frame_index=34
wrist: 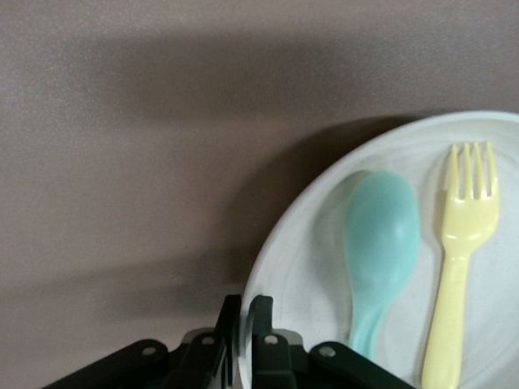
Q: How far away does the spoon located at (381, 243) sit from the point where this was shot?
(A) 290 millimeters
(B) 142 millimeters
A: B
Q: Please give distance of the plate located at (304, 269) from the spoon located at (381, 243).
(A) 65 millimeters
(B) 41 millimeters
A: B
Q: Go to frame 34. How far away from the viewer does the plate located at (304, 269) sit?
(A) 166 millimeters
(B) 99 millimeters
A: A
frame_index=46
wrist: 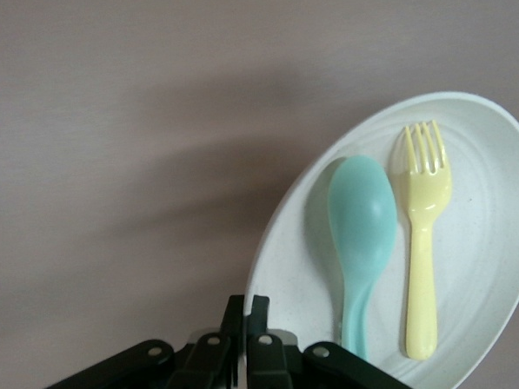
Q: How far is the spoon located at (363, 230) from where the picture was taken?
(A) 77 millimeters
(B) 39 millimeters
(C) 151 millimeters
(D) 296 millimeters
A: C
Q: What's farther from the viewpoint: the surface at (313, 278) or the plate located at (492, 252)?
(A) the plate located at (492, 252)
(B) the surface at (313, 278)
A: A
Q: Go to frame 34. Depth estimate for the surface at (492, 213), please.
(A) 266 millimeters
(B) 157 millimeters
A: B
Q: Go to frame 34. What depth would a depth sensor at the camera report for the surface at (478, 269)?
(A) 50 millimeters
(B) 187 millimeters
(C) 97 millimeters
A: B
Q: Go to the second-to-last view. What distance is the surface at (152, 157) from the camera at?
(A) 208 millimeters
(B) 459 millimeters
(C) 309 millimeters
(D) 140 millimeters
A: D
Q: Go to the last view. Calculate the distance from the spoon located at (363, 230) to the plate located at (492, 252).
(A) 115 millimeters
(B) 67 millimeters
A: A
